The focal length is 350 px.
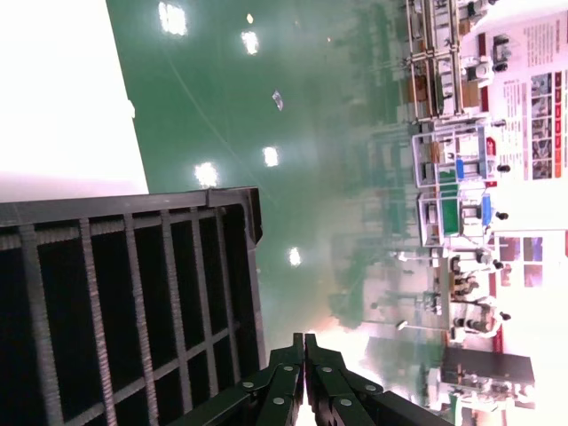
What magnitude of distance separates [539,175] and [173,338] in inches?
281.88

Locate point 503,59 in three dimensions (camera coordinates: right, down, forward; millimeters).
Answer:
(3727, -2660, 5883)

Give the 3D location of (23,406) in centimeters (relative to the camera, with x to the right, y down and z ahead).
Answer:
(-18.4, 13.4, 24.1)

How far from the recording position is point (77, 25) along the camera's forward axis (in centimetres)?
39.0

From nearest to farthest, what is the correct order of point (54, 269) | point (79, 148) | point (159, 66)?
point (54, 269)
point (79, 148)
point (159, 66)

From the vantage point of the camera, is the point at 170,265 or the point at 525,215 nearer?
the point at 170,265

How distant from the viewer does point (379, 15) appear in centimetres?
422.5

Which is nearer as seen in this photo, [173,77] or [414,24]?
[173,77]

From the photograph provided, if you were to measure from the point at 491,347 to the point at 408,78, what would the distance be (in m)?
5.094

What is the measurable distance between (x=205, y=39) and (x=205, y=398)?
163.0 cm

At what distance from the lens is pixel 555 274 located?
5.889m

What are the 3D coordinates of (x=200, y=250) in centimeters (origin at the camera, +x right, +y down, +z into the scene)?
(-8.8, 3.7, 36.0)

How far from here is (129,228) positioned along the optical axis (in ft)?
0.957

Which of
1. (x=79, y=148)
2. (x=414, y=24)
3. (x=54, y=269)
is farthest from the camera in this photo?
(x=414, y=24)

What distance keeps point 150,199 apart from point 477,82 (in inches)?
265.87

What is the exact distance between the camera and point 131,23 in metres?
1.335

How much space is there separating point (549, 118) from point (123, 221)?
724.9 centimetres

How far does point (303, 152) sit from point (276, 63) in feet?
1.995

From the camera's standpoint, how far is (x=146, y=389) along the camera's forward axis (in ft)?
1.000

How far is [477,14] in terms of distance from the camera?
5505mm

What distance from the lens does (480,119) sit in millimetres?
5941

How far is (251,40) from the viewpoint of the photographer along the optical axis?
193.4 centimetres

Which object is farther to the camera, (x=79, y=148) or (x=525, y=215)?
(x=525, y=215)
